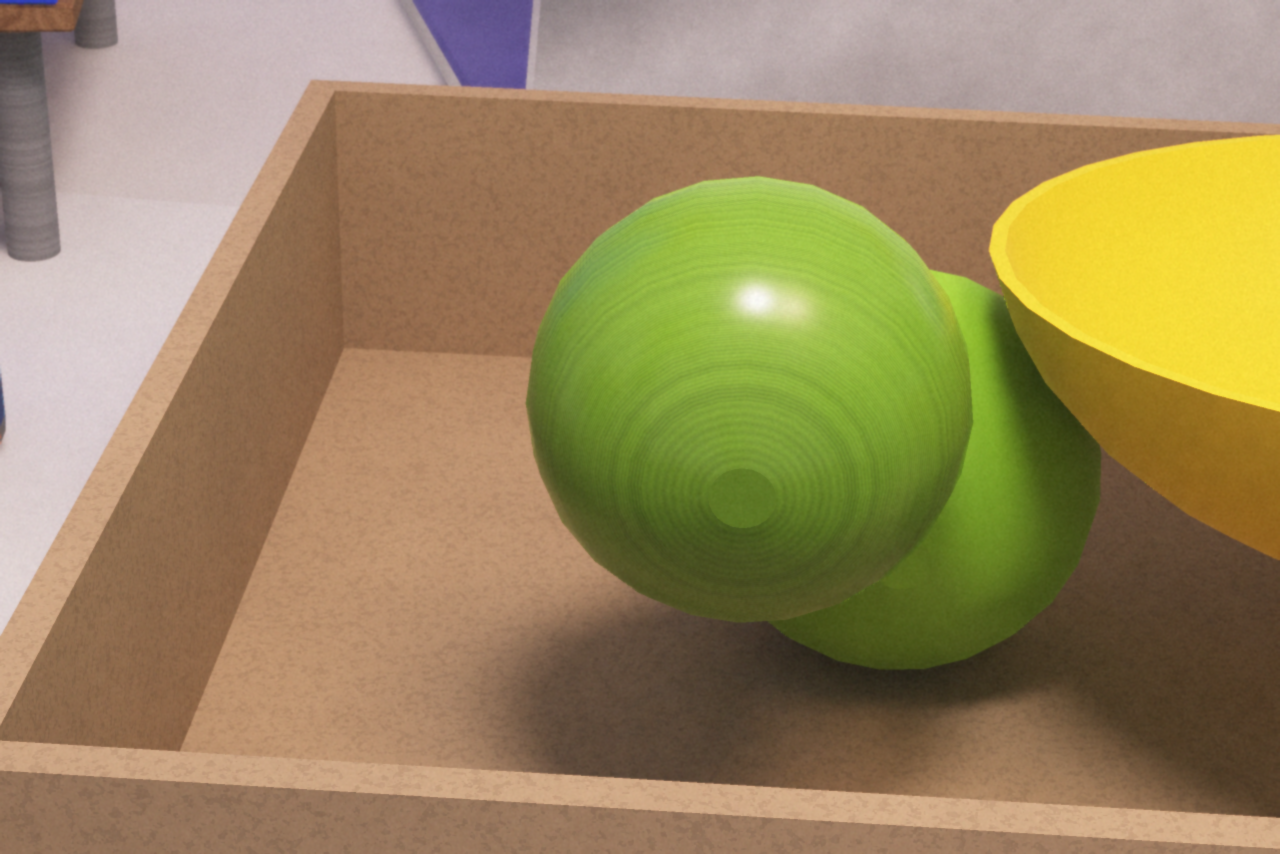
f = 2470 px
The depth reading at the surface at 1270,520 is 0.422m.
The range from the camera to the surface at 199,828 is 0.366m.
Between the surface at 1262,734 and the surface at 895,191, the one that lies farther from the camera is the surface at 895,191.
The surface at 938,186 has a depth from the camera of 0.623m.
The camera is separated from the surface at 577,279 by 0.429m.
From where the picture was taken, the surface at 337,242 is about 0.637m away.
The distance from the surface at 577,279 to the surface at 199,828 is 0.119m.
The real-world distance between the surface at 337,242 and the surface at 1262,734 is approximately 0.268m.
